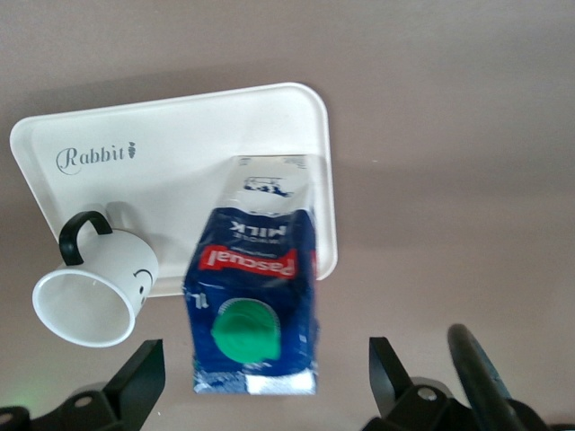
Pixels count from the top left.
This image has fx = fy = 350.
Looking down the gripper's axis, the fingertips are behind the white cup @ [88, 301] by 197 millimeters.
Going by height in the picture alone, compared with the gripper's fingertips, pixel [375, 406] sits lower.
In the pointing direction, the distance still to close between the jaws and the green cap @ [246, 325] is 11 millimeters.
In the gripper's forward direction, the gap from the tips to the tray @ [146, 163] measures 198 millimeters.
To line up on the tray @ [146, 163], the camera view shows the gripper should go up.
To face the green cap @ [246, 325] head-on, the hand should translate 11 millimeters left and 4 millimeters up.
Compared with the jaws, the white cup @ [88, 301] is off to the left.
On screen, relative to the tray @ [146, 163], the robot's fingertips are lower.
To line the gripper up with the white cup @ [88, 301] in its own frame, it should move 199 millimeters left and 52 millimeters down.
